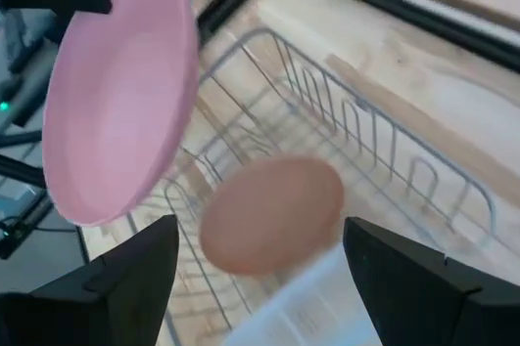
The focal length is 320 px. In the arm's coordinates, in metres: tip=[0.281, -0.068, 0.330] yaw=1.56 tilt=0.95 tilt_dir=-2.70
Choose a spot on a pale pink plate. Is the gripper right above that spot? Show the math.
Pale pink plate: pixel (122, 93)
Going straight down, the gripper lands at: (392, 303)
Gap right in the image ≈ -0.150 m
Gap up in the image ≈ 0.159 m
Image right, in the arm's axes = (cos(yaw), sin(yaw)) = (cos(1.56), sin(1.56)) = (0.011, 1.000)
Image up, in the arm's axes = (-sin(yaw), cos(yaw)) = (-1.000, 0.011)
Move = gap right * image right + gap up * image up = -0.150 * (0.011, 1.000) + 0.159 * (-1.000, 0.011) = (-0.161, -0.148) m
New position = tip + move = (0.281, -0.068) + (-0.161, -0.148) = (0.120, -0.216) m
Length of the move = sqrt((-0.161)^2 + (-0.148)^2) = 0.219 m
Lined up (within 0.02 m)? 0.219 >= 0.02, so no
